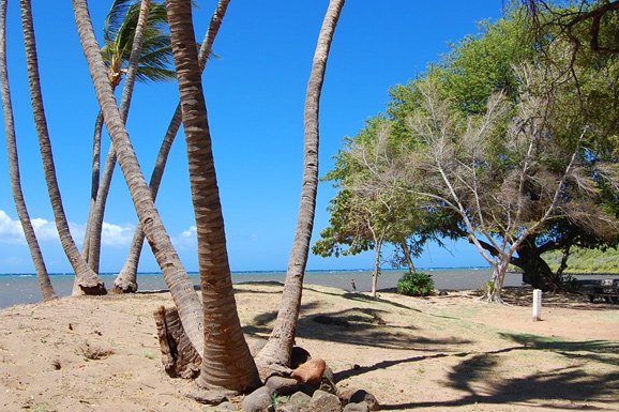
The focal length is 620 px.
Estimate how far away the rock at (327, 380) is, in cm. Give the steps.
Edge pixels: (329, 366), (329, 392)
Real size ≈ 30.2 cm
Size in the image = 392 − 366 = 26 px
Depth = focal length × real size ÷ size in the image = 620 × 30.2 ÷ 26 = 720.2 cm
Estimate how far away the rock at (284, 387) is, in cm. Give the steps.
Edge pixels: (265, 385), (299, 387)
Real size ≈ 36.7 cm
Size in the image = √((299 − 265)² + (387 − 385)²) = 34 px
Depth = focal length × real size ÷ size in the image = 620 × 36.7 ÷ 34 = 669.2 cm
